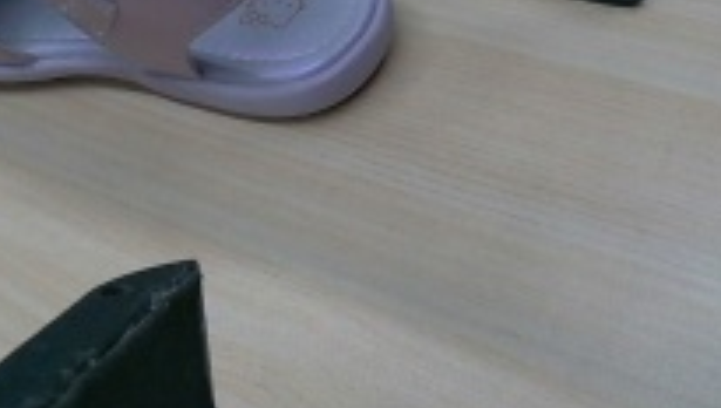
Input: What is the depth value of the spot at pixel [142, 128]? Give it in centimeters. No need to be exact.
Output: 22cm.
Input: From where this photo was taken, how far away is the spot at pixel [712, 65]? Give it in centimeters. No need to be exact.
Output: 18cm.
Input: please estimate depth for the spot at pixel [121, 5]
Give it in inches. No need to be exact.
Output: 7in.
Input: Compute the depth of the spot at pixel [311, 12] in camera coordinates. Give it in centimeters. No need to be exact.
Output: 21cm.
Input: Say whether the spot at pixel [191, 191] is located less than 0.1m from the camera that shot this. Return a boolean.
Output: False
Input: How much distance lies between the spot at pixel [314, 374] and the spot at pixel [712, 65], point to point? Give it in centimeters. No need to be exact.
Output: 12cm.
